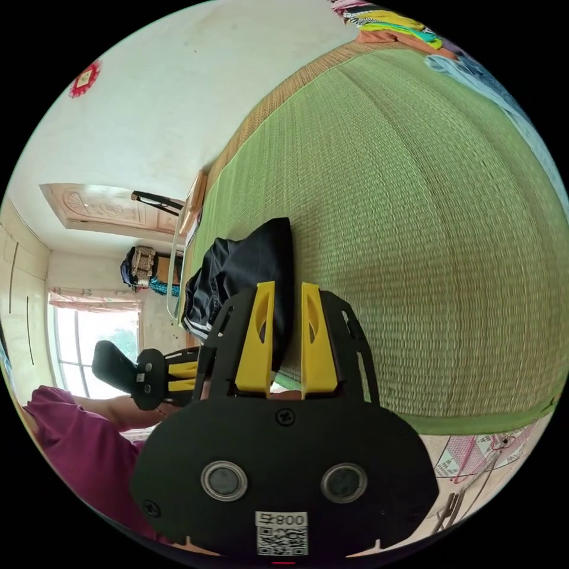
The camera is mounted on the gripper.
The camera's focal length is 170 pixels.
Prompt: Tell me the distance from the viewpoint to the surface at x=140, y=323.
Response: about 254.3 cm

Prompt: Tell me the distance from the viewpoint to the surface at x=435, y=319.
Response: about 12.5 cm

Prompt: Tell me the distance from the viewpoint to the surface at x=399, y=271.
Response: about 15.8 cm

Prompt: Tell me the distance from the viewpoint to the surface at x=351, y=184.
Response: about 20.9 cm

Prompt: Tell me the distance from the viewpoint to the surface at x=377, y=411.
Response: about 4.5 cm

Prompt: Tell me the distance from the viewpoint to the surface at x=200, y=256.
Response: about 82.0 cm

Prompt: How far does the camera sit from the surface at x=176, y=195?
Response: about 120.7 cm

